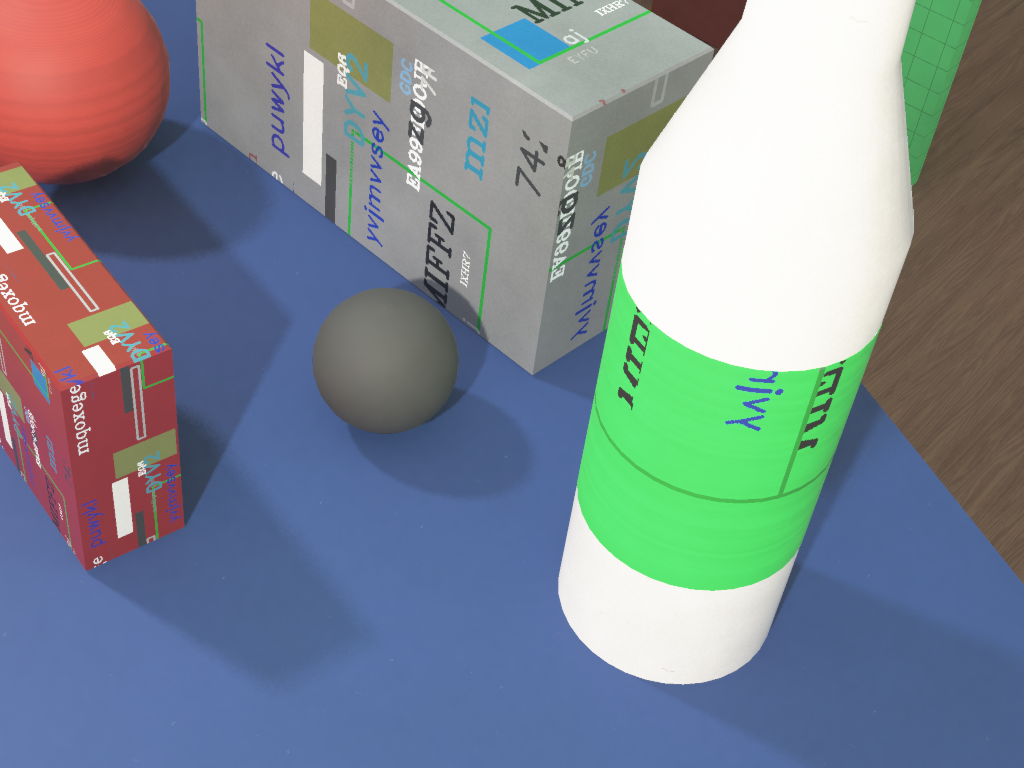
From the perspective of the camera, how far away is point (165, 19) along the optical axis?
1.989 feet

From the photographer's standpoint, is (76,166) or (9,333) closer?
(9,333)

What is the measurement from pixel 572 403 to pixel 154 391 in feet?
0.468

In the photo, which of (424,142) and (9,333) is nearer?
(9,333)

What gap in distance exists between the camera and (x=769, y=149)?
0.298 m

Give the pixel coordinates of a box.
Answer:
[82, 385]

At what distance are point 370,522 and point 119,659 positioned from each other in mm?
79

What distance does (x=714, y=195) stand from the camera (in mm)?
306

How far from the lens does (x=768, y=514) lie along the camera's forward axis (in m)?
0.359

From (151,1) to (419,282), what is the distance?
20.0cm

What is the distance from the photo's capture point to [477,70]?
434mm

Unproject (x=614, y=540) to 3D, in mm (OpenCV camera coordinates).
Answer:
(25, 39, 378)

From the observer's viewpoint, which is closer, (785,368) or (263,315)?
(785,368)

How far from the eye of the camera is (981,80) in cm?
273.7

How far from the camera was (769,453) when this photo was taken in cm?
34.3

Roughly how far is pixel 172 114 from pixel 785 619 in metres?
0.293

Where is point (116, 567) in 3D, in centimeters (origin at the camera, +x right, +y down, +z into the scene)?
(-10.6, 4.9, 41.2)

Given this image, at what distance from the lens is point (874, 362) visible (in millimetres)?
2164
